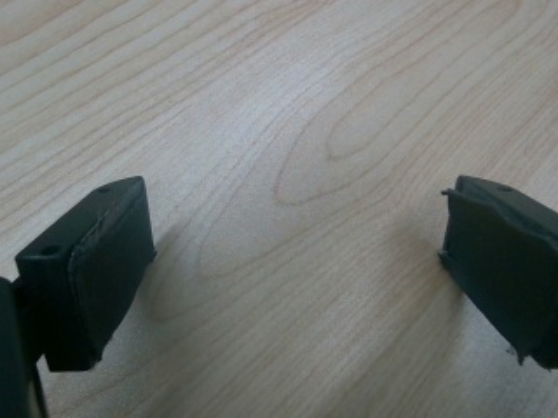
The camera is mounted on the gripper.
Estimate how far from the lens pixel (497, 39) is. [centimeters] 13.6 cm
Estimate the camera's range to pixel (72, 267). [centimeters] 5.9 cm
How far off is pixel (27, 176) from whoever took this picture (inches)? 4.4 in
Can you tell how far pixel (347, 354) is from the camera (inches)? 3.7 in
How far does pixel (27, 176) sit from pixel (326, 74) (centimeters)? 10.0 cm
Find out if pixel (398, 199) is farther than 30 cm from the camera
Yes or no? no
